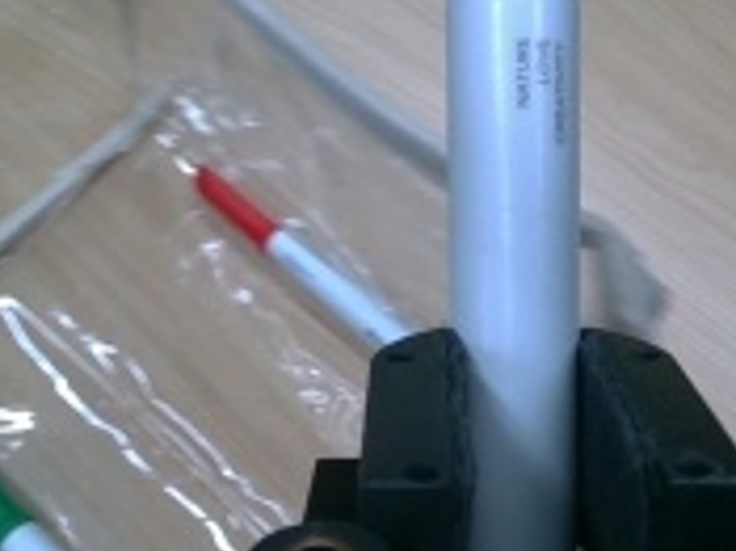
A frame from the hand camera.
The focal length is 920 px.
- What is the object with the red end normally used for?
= Writing or drawing
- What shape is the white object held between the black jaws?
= A long cylinder
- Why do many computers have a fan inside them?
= The fan moves air to keep the parts from getting too hot.
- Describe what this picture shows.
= A black gripper holds a white cylindrical object above a wooden surface, where a red and white marker lies by some clear plastic.
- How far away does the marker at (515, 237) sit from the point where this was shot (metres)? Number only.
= 0.108
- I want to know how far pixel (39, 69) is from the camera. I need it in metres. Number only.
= 0.423
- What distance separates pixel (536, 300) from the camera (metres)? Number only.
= 0.106
